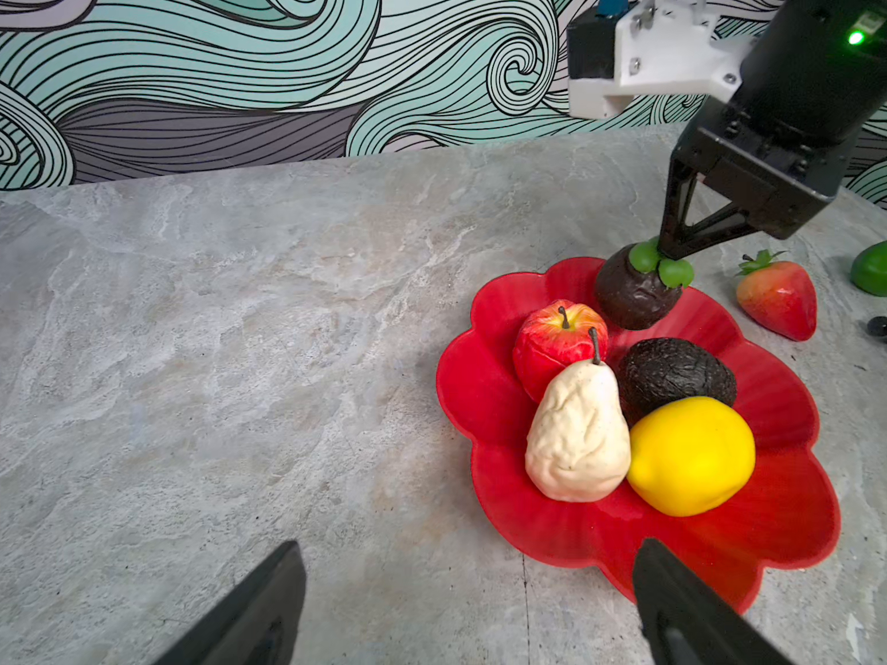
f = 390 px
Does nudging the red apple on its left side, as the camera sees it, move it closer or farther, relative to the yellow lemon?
closer

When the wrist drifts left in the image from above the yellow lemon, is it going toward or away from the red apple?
toward

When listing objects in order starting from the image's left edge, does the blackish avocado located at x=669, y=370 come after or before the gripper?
after

